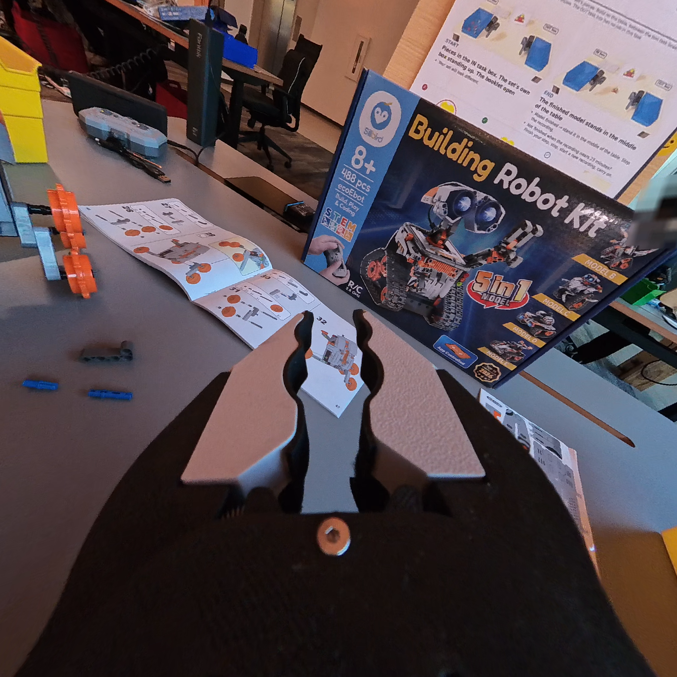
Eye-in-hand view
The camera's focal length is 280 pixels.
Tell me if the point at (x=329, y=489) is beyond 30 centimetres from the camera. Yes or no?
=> No.
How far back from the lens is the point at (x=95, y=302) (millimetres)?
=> 243
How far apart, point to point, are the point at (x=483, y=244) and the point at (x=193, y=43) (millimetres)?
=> 611
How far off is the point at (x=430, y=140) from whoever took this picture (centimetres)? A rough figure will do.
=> 28
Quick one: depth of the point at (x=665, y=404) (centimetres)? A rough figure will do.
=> 231
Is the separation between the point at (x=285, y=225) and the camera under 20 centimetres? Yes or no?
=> No.
